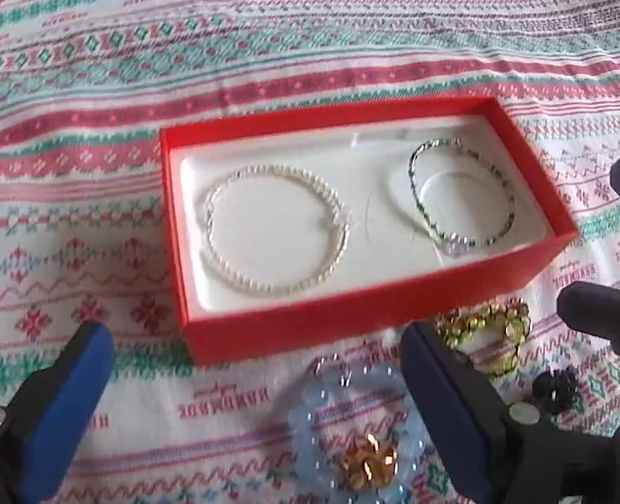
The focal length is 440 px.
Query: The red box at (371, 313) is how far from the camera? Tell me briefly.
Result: The distance from the camera to the red box at (371, 313) is 17.9 cm.
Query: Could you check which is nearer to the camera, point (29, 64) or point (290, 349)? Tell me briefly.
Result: Comparing point (29, 64) and point (290, 349), the smaller distance from the camera belongs to point (290, 349).
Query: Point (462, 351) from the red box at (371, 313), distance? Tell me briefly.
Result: The red box at (371, 313) lies at a distance from point (462, 351) of about 6.3 cm.
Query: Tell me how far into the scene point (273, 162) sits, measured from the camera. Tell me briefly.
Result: Point (273, 162) lies at roughly 19.7 cm from the camera.
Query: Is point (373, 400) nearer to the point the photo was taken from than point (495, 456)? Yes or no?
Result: No
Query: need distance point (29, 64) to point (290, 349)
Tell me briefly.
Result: The vector from point (29, 64) to point (290, 349) has a length of 25.1 cm.
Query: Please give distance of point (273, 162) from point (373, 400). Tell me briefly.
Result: The direct distance between point (273, 162) and point (373, 400) works out to 11.9 cm.
